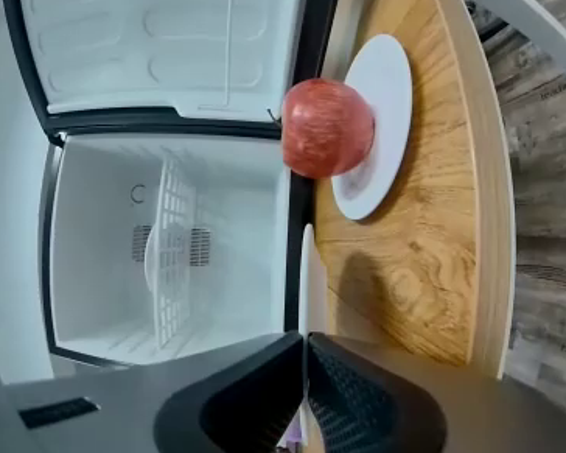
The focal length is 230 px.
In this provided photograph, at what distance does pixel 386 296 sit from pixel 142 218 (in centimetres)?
58.5

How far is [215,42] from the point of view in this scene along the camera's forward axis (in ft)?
0.79

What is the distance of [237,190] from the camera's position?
1.885 feet

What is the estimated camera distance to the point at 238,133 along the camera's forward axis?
0.35 metres

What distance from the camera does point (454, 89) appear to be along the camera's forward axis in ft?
0.28

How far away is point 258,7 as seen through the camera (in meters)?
0.21

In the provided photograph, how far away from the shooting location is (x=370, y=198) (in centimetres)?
16.3

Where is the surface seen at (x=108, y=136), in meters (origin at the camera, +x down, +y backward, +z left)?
(-0.151, -0.344, 0.302)

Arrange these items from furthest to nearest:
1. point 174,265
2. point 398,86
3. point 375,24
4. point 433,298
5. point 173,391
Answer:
1. point 174,265
2. point 375,24
3. point 398,86
4. point 433,298
5. point 173,391

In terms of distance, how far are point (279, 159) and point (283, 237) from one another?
14.9 cm

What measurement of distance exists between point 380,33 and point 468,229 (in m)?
0.19

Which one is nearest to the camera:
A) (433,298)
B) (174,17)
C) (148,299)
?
(433,298)

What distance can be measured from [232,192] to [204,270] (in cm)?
20.1

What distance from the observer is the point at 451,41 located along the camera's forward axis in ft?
0.27

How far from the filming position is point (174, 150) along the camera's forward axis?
0.40 meters

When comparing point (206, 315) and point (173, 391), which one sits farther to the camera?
point (206, 315)

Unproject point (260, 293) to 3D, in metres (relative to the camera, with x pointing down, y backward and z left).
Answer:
(0.161, -0.556, 0.055)

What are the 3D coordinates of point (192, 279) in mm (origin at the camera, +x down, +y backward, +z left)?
(128, -553, 222)

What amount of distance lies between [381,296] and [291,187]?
0.833ft

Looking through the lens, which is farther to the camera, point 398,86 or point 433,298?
point 398,86

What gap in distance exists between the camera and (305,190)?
382 mm

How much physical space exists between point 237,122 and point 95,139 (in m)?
0.27

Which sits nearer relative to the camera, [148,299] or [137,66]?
[137,66]
